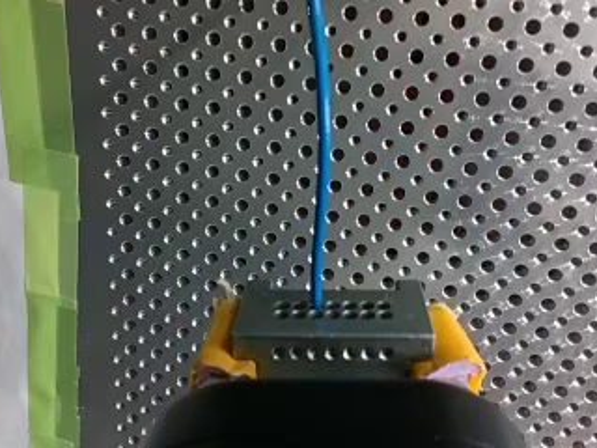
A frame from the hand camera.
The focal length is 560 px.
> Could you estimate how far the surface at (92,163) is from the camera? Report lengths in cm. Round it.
Maybe 38cm.
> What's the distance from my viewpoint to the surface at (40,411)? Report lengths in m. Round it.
I'd estimate 0.45m.
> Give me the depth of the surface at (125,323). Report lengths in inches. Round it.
It's 16in away.
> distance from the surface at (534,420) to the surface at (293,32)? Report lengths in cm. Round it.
Roughly 30cm.
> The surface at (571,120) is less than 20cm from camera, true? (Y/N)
N
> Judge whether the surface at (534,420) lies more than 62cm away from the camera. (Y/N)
N
